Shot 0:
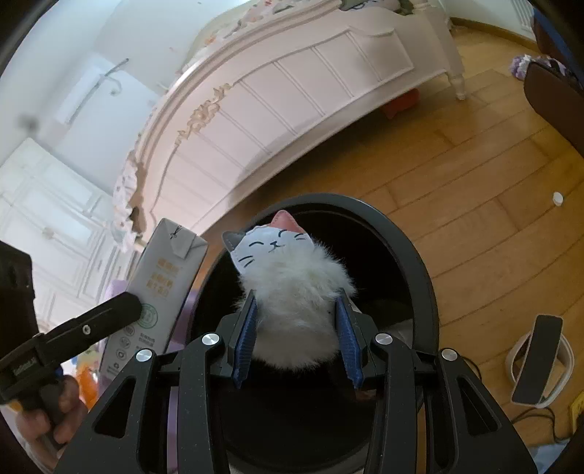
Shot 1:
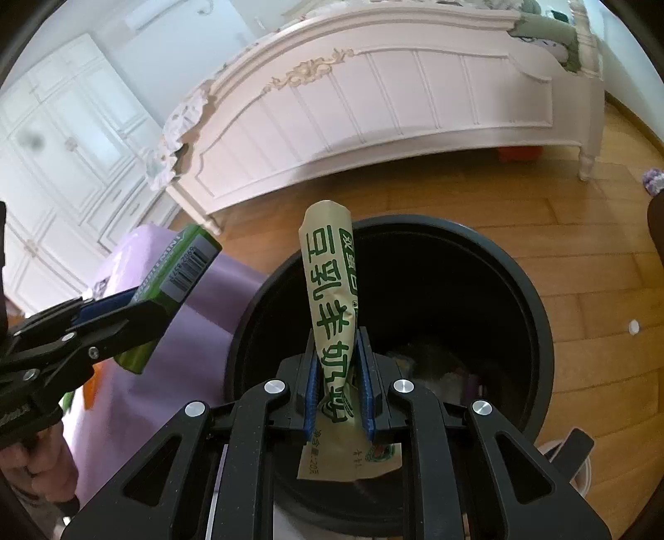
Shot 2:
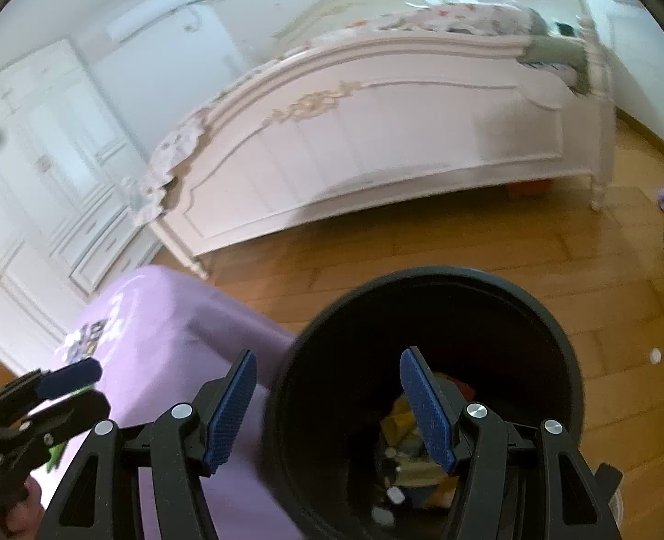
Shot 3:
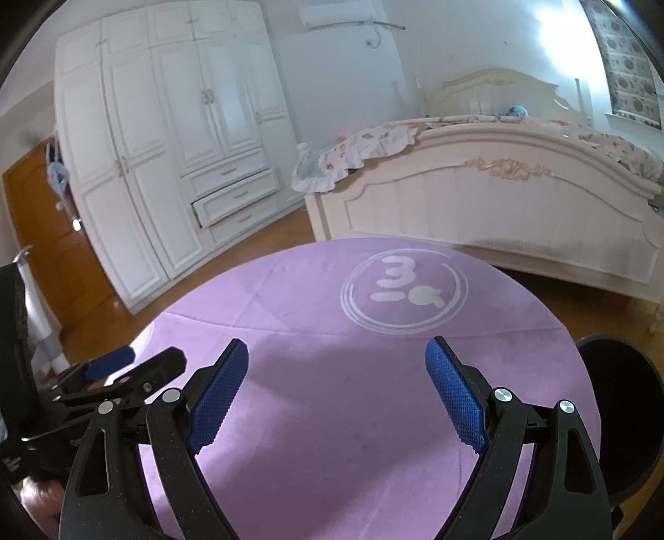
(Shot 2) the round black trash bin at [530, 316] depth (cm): 20.9
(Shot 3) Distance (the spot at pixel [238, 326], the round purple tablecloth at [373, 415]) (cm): 20.4
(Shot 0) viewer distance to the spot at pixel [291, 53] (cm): 55.2
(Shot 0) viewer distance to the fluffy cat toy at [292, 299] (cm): 10.2
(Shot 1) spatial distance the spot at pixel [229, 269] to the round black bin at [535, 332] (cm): 33.2
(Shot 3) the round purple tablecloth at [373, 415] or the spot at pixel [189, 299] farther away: spot at pixel [189, 299]
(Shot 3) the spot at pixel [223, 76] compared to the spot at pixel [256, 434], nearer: spot at pixel [256, 434]
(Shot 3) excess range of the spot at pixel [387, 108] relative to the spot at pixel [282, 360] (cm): 223.4
